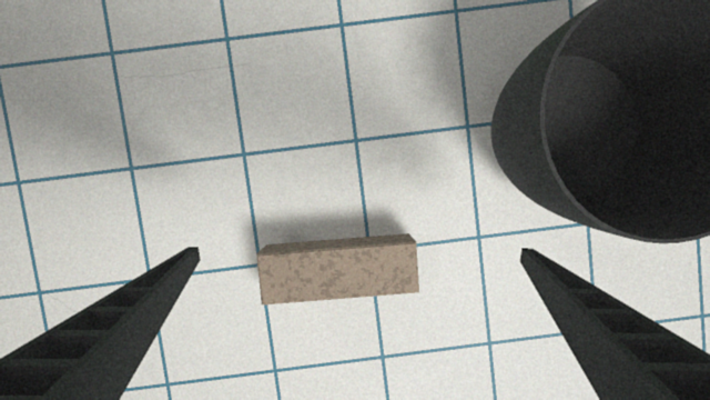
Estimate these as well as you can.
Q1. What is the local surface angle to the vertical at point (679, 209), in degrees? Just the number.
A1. 2

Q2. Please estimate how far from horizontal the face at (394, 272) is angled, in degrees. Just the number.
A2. 0

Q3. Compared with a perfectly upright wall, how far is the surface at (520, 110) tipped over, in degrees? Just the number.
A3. 1

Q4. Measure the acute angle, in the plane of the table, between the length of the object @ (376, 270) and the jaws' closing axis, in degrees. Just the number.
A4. 4

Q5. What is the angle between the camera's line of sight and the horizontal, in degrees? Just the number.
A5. 85

